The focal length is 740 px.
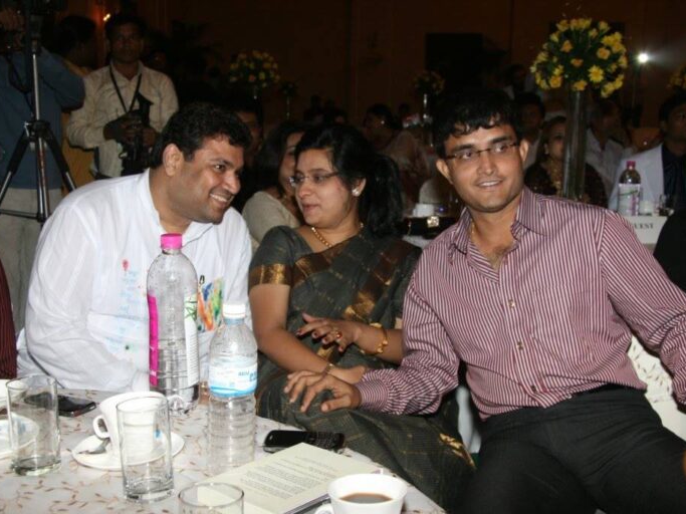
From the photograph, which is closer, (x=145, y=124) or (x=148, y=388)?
(x=148, y=388)

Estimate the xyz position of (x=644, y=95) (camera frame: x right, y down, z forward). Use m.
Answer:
(4.86, -2.60, 11.95)

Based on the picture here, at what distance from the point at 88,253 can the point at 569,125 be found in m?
2.35

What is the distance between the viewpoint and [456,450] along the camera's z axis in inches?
75.6

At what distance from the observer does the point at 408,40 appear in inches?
471

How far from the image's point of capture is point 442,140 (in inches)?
80.0

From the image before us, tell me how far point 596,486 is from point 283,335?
0.99 metres

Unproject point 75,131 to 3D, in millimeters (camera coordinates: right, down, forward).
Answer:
(-1502, -709, 4167)

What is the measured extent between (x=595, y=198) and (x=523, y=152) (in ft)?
7.53

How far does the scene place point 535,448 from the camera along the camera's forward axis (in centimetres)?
174

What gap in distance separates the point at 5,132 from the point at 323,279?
7.70ft

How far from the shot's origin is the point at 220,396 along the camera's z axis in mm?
1348

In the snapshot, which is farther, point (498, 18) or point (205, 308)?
point (498, 18)

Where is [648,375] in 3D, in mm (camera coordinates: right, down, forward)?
(902, 352, 2190)

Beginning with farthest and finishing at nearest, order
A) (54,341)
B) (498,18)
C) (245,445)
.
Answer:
(498,18) > (54,341) > (245,445)

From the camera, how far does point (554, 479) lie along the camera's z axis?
1.69 metres

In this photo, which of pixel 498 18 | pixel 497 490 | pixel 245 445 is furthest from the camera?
pixel 498 18

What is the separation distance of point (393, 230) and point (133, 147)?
1.80 meters

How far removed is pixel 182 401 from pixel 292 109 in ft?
36.8

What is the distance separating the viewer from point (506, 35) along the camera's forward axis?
11736 millimetres

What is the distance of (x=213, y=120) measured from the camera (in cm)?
216

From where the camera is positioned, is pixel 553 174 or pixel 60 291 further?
pixel 553 174

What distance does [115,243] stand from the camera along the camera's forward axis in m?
2.04
